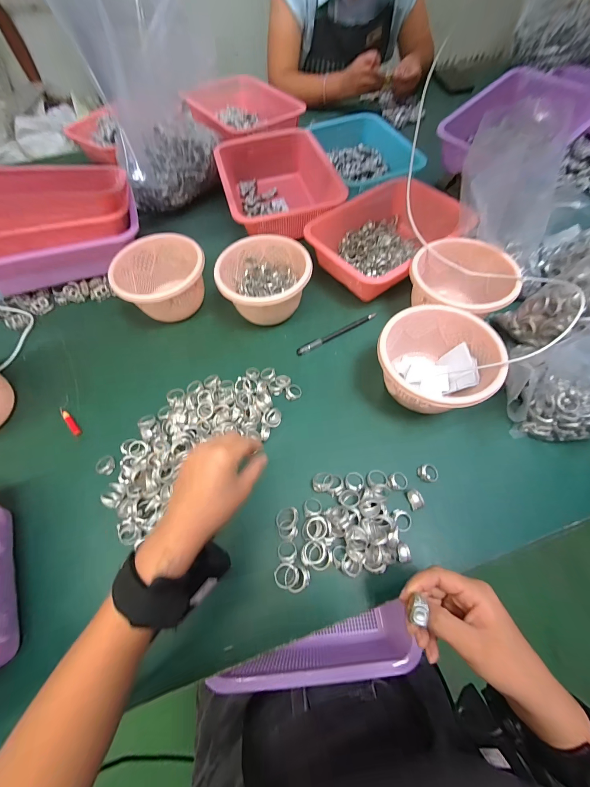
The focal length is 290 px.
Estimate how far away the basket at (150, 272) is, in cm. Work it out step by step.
Opposite edges: (107, 277), (203, 277)
Physical span parallel to the image plane: about 16.6 cm
Apparent span = 203 - 107 = 96 px
Distance from the camera = focal length * physical span / apparent span = 290 * 16.6 / 96 = 50.1 cm
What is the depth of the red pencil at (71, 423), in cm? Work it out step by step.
Opposite edges: (62, 409), (79, 436)
Physical span parallel to the image plane: about 4.7 cm
Apparent span = sqrt((79 - 62)^2 + (436 - 409)^2) = 32 px
Distance from the camera = focal length * physical span / apparent span = 290 * 4.7 / 32 = 42.6 cm
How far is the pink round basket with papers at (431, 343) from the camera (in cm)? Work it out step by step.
Opposite edges: (377, 359), (507, 359)
Physical span parallel to the image plane: about 17.7 cm
Apparent span = 507 - 377 = 130 px
Distance from the camera = focal length * physical span / apparent span = 290 * 17.7 / 130 = 39.5 cm
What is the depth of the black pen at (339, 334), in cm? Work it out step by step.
Opposite edges: (296, 353), (375, 314)
Physical span parallel to the image plane: about 14.7 cm
Apparent span = sqrt((375 - 296)^2 + (353 - 314)^2) = 88 px
Distance from the camera = focal length * physical span / apparent span = 290 * 14.7 / 88 = 48.4 cm
